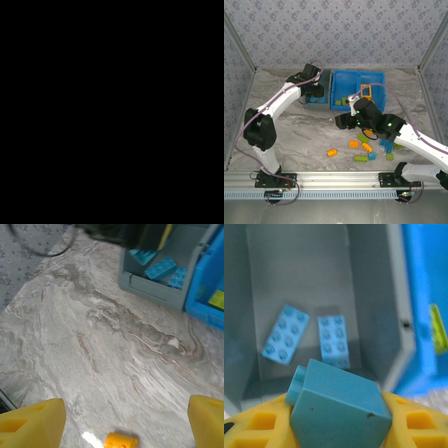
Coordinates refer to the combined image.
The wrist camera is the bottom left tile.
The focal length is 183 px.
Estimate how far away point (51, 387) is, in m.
0.402
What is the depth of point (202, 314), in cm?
29.9
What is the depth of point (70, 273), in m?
0.534
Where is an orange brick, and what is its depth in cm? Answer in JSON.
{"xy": [120, 441], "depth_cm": 28.8}
